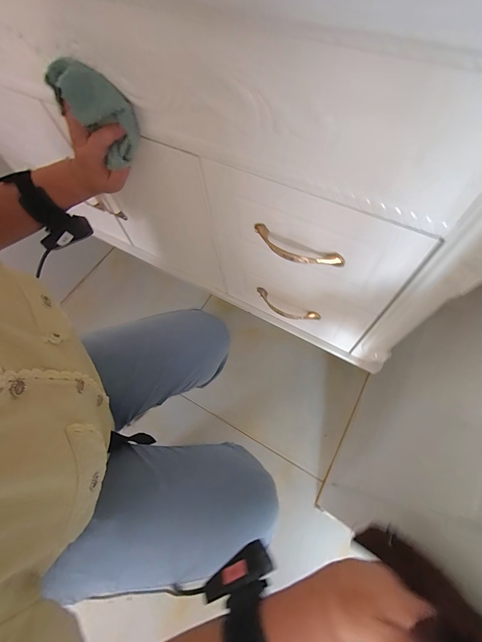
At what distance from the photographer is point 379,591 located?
0.695ft

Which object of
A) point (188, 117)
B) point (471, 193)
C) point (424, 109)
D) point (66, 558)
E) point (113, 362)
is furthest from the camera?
point (113, 362)

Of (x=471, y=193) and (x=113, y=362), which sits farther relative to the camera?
(x=113, y=362)

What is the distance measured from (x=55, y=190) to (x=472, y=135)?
0.468 metres

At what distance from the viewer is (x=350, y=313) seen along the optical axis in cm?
41.4

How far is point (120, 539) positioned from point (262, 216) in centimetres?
44.0

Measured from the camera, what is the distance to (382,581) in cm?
21.6

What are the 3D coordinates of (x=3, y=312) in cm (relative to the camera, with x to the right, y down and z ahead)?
(-20.1, -0.7, 24.7)

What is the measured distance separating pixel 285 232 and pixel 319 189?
7.7 cm

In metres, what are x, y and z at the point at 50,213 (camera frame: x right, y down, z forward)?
(-0.267, -0.151, 0.411)

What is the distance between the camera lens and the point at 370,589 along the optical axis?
0.215 meters

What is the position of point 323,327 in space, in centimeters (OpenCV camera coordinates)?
(13.9, 1.1, 49.6)

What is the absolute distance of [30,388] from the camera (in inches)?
9.60

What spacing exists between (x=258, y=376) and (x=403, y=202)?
2.174 feet

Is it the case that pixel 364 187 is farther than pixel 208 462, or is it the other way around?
pixel 208 462

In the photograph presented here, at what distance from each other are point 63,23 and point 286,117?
0.230 m

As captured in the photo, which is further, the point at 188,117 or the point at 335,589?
the point at 188,117

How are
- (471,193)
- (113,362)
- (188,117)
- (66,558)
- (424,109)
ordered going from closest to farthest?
1. (424,109)
2. (471,193)
3. (188,117)
4. (66,558)
5. (113,362)

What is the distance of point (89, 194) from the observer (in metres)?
0.411

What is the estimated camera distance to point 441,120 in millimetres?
186

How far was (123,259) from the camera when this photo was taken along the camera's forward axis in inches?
46.38

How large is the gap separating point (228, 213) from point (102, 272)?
3.266 feet

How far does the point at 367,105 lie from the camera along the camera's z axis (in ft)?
0.655
